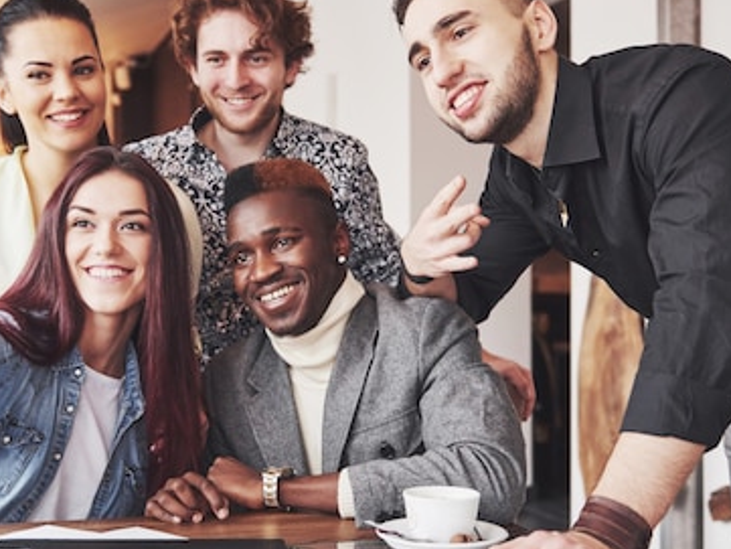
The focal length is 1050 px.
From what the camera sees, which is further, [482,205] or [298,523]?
[482,205]

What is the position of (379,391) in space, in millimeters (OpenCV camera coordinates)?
(24, 202, 1803)

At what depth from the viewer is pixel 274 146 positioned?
236 cm

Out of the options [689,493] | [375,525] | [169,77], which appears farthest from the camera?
[169,77]

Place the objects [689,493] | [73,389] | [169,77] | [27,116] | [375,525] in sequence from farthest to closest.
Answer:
[169,77], [689,493], [27,116], [73,389], [375,525]

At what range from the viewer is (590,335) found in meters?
3.60

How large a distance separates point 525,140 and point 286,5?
797 millimetres

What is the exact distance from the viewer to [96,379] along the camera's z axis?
5.81ft

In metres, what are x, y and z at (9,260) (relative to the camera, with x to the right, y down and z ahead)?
(-0.73, -0.03, 2.10)

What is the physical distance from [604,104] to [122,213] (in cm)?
81

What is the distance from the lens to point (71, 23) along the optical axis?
2154 millimetres

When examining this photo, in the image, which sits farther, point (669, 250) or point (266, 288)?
point (266, 288)

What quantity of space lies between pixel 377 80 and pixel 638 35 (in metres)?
2.22

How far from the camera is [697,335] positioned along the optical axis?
134 centimetres

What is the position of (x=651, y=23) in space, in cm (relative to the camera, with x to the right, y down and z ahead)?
(88, -78, 335)

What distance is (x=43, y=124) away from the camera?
2.16 meters

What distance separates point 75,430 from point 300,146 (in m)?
0.92

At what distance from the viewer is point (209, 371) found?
191cm

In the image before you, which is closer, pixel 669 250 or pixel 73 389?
pixel 669 250

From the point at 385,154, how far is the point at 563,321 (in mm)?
1432

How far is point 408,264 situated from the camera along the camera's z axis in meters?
1.92

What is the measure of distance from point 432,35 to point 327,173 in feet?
2.12

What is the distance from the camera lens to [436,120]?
5.07 meters
